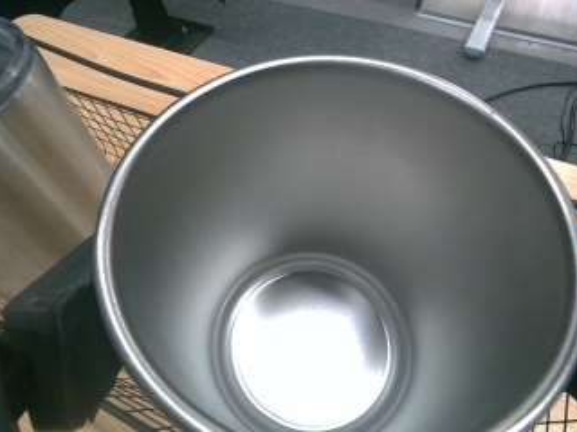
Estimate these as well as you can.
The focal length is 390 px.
From the viewpoint of this photo, the open cup located at <341, 261> is 12 centimeters away.
The real-world distance between the open cup located at <341, 261> and the surface at <127, 51> is approximately 41 centimeters.
The image puts the surface at <422, 200> at a depth of 9 centimeters.
The 3D distance between the surface at <26, 384> and the surface at <422, 200> comes to 9 centimeters.
In the depth comparison of the surface at <146, 87> and the surface at <561, 96>, the closer one is the surface at <146, 87>.
Measured from the camera, the farther of the surface at <170, 231> and the surface at <26, 384> is the surface at <170, 231>.
